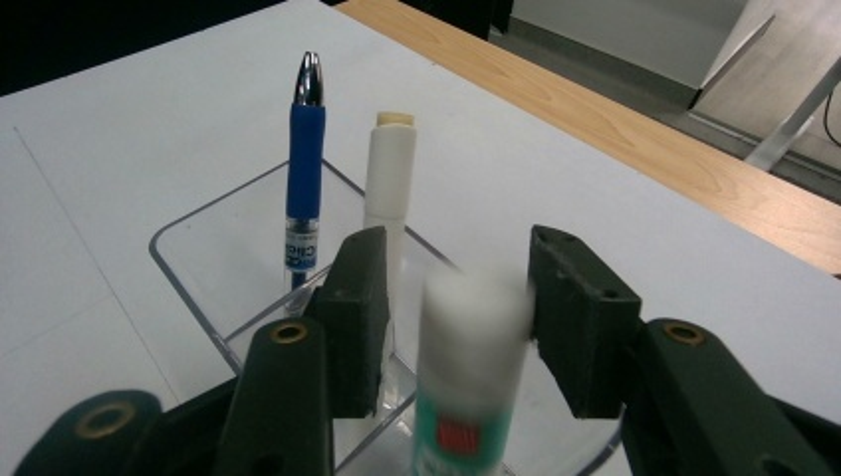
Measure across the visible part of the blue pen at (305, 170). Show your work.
Real size ≈ 1.1 cm
Opposite edges: (287, 169), (321, 171)
Size in the image = √((321 - 287)² + (171 - 169)²) = 34 px
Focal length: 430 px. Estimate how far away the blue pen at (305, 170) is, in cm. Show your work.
Depth = focal length · real size / size in the image = 430 · 1.1 / 34 = 13.9 cm
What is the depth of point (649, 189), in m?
0.288
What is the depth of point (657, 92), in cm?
144.9
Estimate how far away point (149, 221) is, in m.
0.264
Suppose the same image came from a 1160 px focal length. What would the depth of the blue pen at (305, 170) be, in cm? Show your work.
Depth = focal length · real size / size in the image = 1160 · 1.1 / 34 = 37.5 cm
